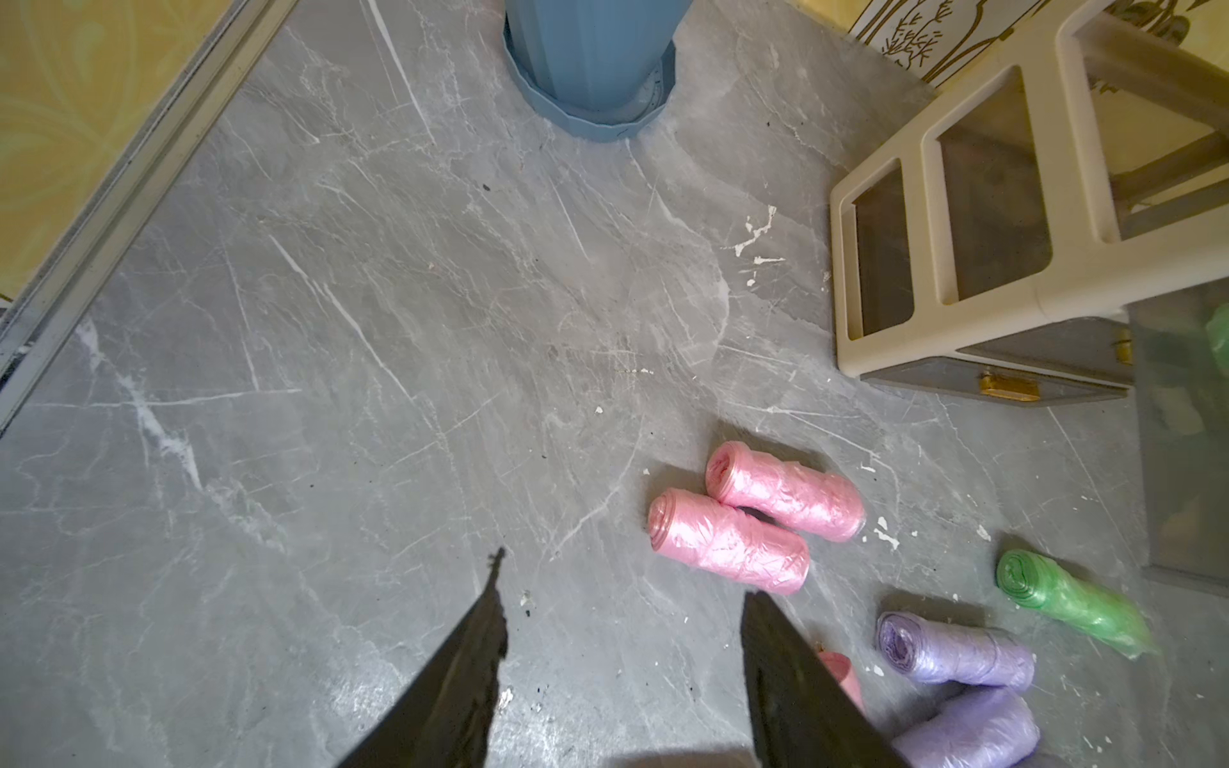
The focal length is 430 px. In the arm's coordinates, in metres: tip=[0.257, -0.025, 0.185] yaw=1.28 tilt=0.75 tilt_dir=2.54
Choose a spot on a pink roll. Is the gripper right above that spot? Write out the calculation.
Pink roll: pixel (706, 534)
Going straight down, the gripper lands at: (538, 533)
Error right in the image ≈ 0.095 m
Error up in the image ≈ -0.001 m
Image right, in the arm's axes = (cos(yaw), sin(yaw)) = (cos(1.28), sin(1.28)) = (0.287, 0.958)
Image up, in the arm's axes = (-sin(yaw), cos(yaw)) = (-0.958, 0.287)
Move = error right × image right + error up × image up = 0.095 × (0.287, 0.958) + (-0.001) × (-0.958, 0.287) = (0.028, 0.091) m
Target = tip + move = (0.257, -0.025) + (0.028, 0.091) = (0.285, 0.066) m
Distance to move = √(0.028² + 0.091²) = 0.095 m
Lined up (within 0.02 m)? 0.095 ≥ 0.02, so no
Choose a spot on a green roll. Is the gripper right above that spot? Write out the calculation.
Green roll: pixel (1034, 580)
Going straight down, the gripper lands at: (538, 533)
Error right in the image ≈ 0.363 m
Error up in the image ≈ -0.040 m
Image right, in the arm's axes = (cos(yaw), sin(yaw)) = (cos(1.28), sin(1.28)) = (0.287, 0.958)
Image up, in the arm's axes = (-sin(yaw), cos(yaw)) = (-0.958, 0.287)
Move = error right × image right + error up × image up = 0.363 × (0.287, 0.958) + (-0.040) × (-0.958, 0.287) = (0.143, 0.336) m
Target = tip + move = (0.257, -0.025) + (0.143, 0.336) = (0.400, 0.311) m
Distance to move = √(0.143² + 0.336²) = 0.365 m
Lined up (within 0.02 m)? 0.365 ≥ 0.02, so no
